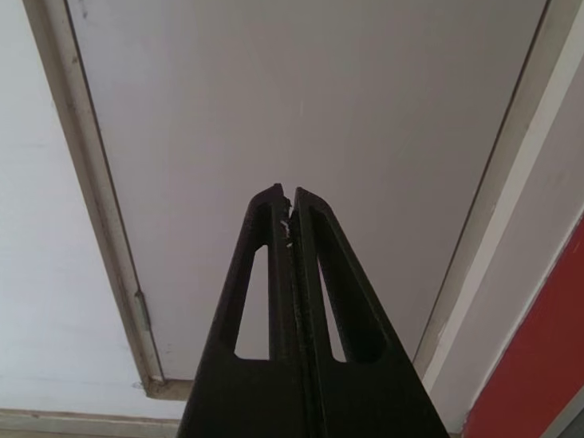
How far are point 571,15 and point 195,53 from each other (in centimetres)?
39.4

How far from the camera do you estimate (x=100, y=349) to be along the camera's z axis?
3.098ft

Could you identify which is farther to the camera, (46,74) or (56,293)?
(56,293)

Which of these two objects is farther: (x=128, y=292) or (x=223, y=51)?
(x=128, y=292)

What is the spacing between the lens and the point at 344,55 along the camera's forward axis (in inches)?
23.03

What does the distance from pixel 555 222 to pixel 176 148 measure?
50.3 cm

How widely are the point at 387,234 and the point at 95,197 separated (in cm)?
42.6

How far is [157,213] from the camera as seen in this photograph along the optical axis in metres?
0.75

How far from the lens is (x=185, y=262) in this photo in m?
0.82

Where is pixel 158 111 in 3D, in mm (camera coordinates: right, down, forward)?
(-165, -134, 631)

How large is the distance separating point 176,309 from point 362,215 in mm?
381

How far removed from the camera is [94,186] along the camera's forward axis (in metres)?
0.70

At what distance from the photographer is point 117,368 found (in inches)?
39.10

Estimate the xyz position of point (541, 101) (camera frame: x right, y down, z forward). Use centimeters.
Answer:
(28.4, -13.5, 62.2)

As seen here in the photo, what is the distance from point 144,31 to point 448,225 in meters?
0.49

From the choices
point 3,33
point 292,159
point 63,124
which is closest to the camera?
point 3,33

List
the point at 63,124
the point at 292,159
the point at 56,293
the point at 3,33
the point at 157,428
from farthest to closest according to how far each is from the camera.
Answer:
the point at 157,428
the point at 56,293
the point at 292,159
the point at 63,124
the point at 3,33

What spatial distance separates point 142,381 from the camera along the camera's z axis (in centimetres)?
102.5

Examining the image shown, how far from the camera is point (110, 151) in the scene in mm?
671

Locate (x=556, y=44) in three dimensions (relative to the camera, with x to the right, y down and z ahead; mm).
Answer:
(280, -186, 579)

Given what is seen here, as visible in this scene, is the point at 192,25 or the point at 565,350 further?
the point at 565,350

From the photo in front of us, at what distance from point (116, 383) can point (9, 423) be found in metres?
0.34

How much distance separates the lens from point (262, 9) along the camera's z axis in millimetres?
547
